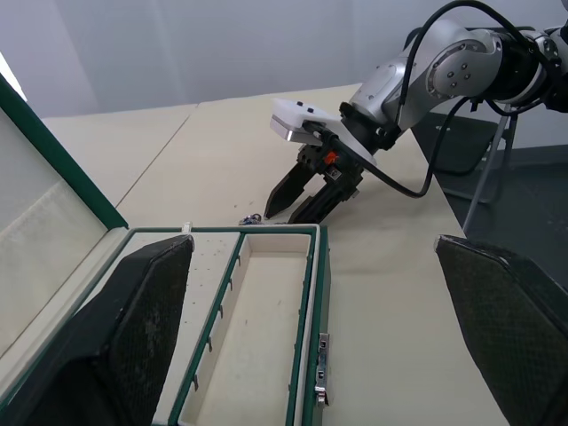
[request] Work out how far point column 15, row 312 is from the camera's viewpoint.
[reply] 22.1 cm
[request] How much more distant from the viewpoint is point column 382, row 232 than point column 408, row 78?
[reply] 4.3 cm
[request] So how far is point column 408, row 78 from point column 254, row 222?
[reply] 19.6 cm
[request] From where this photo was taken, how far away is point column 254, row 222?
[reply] 36.3 cm
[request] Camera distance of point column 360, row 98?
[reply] 31.6 cm
